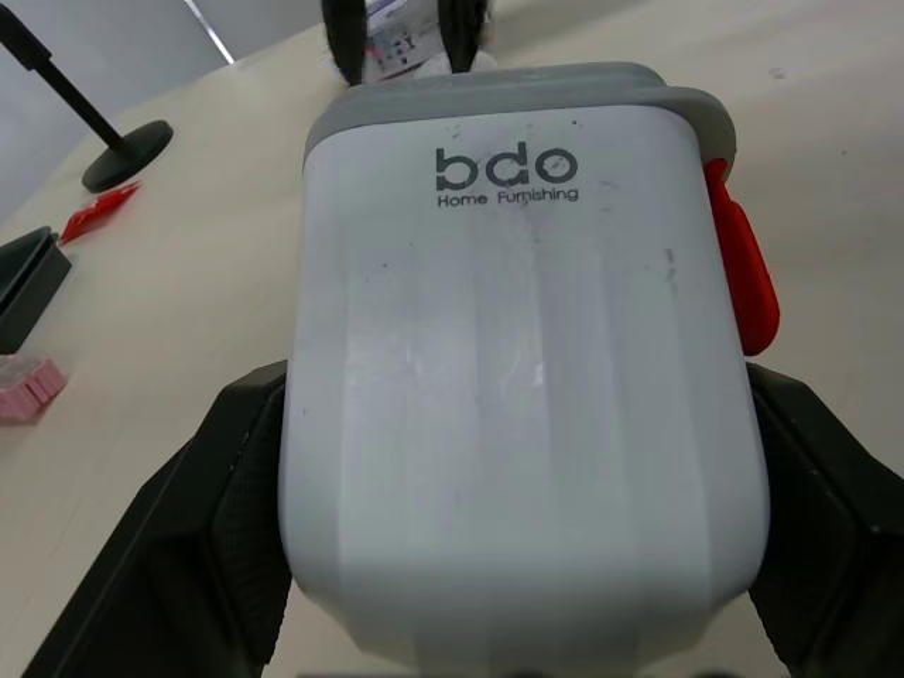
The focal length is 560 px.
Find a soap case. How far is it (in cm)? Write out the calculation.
Location: (516, 352)
Opposite edges: (285, 394), (743, 359)
Size in pixels = √((743 − 285)² + (394 − 359)²) = 459 px
Real size ≈ 5.8 cm
Distance = focal length × real size / size in pixels = 560 × 5.8 / 459 = 7.1 cm
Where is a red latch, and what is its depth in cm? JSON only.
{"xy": [742, 274], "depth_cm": 8.8}
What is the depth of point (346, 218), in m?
0.079
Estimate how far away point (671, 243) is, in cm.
7.2
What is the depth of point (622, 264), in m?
0.070
